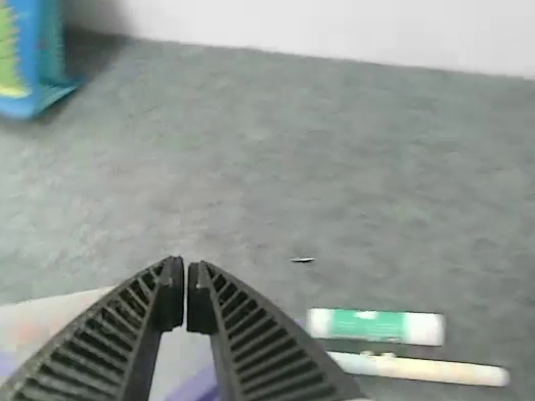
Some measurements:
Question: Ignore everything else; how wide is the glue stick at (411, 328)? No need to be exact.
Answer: 2 cm

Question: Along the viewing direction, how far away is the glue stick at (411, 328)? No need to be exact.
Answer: 31 cm

